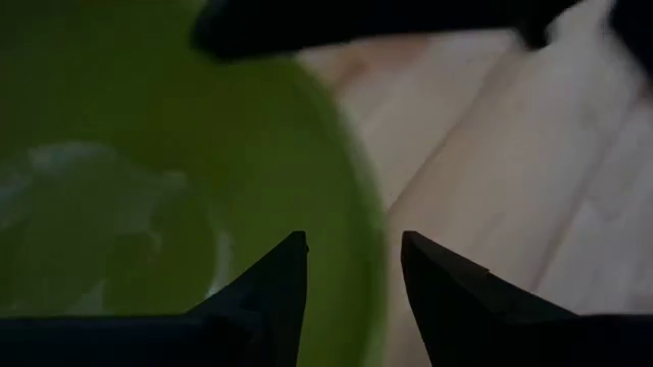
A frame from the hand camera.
**tool tip to the lime green bowl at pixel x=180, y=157, distance please
(Unit: centimetres) Digits only.**
12.0

